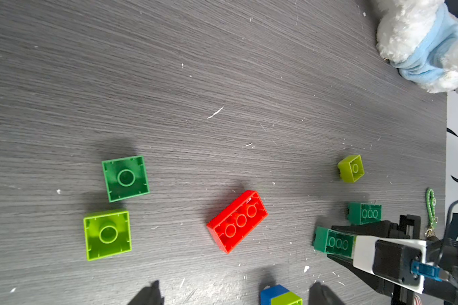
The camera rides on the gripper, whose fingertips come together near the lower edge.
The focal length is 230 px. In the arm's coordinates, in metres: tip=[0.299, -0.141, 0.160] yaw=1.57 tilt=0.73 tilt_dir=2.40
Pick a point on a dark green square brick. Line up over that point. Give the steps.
Dark green square brick: at (126, 178)
Where the gripper would land: (153, 234)
Gap right in the picture: about -0.027 m
Gap up in the picture: about 0.051 m
Picture right, in the arm's axes = (cos(yaw), sin(yaw)) = (cos(1.57), sin(1.57)) = (0.001, 1.000)
Picture up, in the arm's axes = (-sin(yaw), cos(yaw)) = (-1.000, 0.001)
Move = gap right * picture right + gap up * picture up = -0.027 * (0.001, 1.000) + 0.051 * (-1.000, 0.001) = (-0.051, -0.027) m
Target = tip + move = (0.299, -0.141) + (-0.051, -0.027) = (0.248, -0.168) m
Distance to move = sqrt((-0.051)^2 + (-0.027)^2) = 0.058 m
Already lined up (within 0.02 m)? 0.058 >= 0.02, so no
